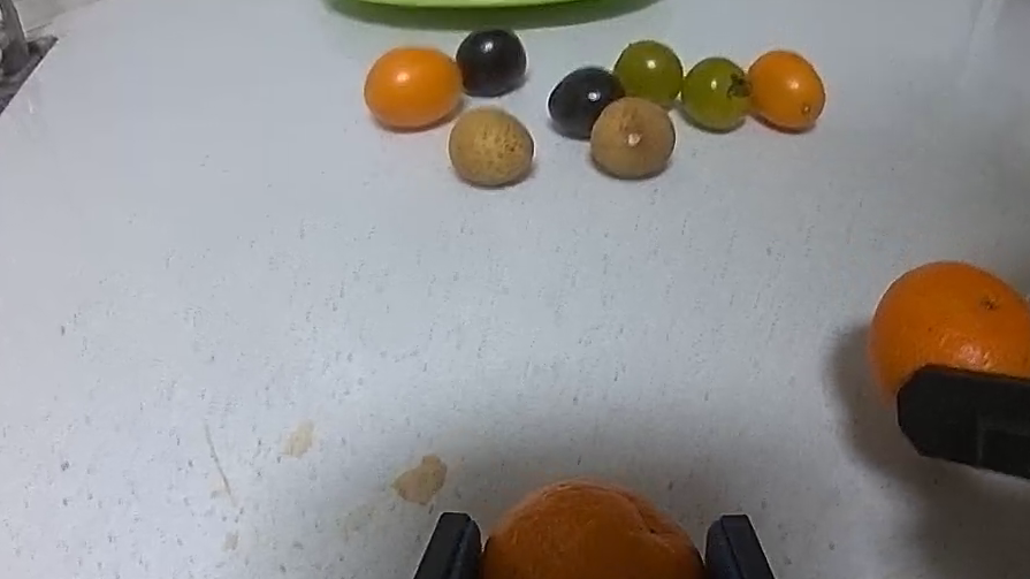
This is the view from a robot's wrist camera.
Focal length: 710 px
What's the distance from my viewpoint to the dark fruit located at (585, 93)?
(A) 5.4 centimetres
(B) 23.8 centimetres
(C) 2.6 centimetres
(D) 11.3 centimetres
(B)
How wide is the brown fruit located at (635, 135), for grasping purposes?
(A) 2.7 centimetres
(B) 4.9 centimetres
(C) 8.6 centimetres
(A)
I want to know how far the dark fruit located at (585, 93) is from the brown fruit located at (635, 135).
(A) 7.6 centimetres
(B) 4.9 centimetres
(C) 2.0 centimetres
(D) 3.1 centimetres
(D)
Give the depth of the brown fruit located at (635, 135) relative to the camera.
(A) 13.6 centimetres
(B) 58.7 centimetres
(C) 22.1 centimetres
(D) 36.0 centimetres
(C)
